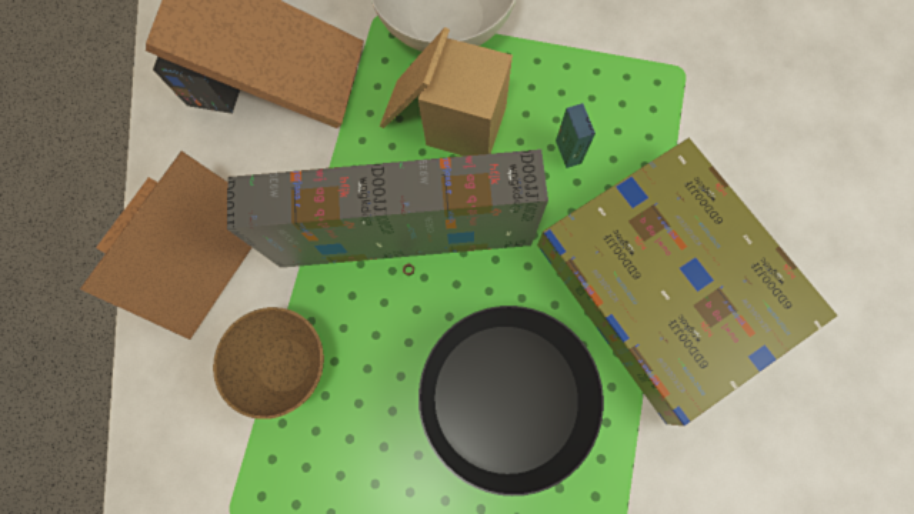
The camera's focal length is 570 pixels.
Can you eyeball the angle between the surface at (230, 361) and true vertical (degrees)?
23
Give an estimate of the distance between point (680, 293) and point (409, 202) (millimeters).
225
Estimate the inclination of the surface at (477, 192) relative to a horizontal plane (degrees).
0
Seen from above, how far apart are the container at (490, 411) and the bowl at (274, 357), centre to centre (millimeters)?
188
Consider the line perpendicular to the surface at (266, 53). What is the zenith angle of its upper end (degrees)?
31
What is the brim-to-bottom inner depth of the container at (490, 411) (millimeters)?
53
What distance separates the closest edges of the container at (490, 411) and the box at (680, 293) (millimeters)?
29
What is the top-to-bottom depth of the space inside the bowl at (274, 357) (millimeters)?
40
